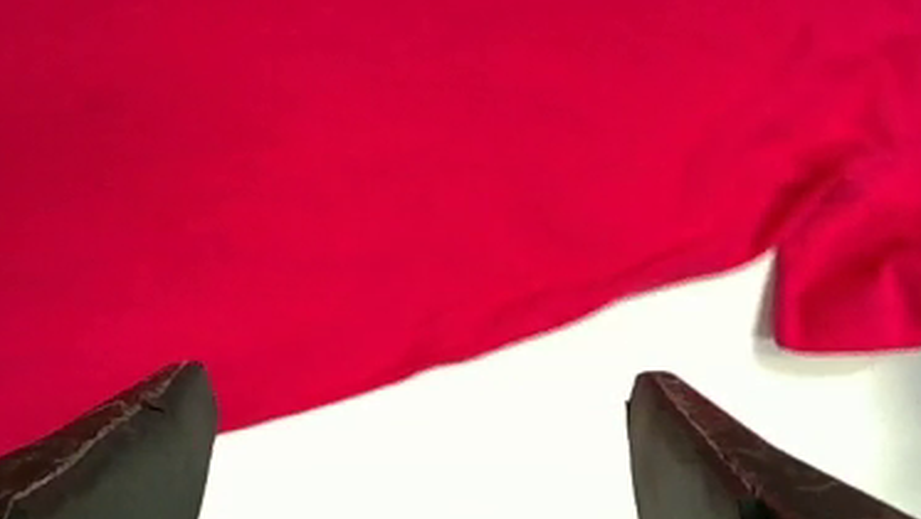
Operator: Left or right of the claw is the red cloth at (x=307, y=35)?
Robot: left
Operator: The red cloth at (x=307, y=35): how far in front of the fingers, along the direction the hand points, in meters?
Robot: 0.129m
